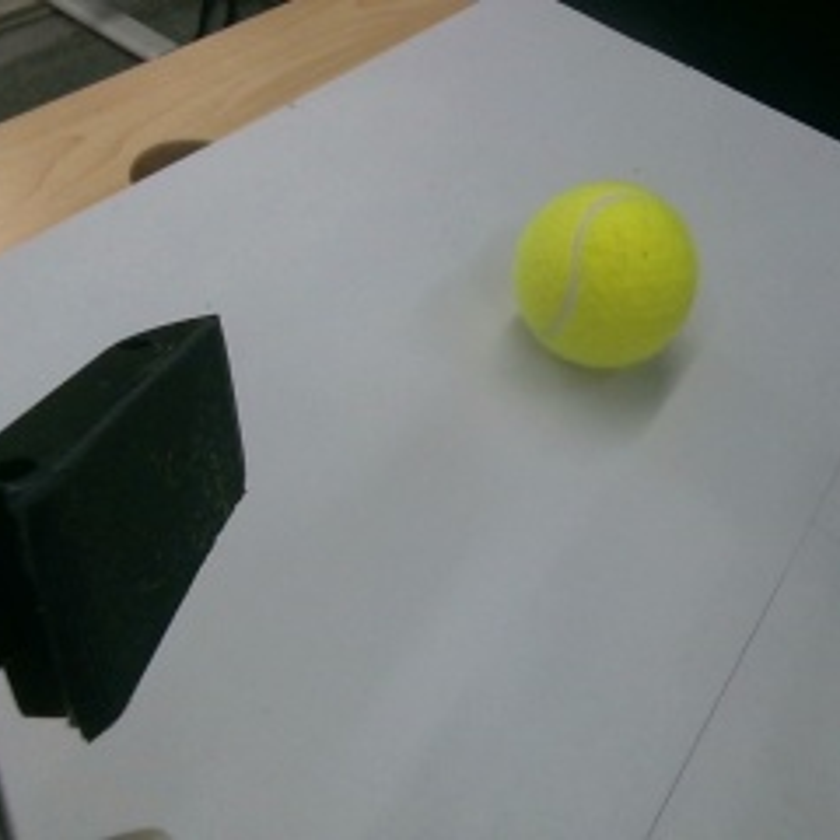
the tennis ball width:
6.2 cm.
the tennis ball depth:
24.9 cm.
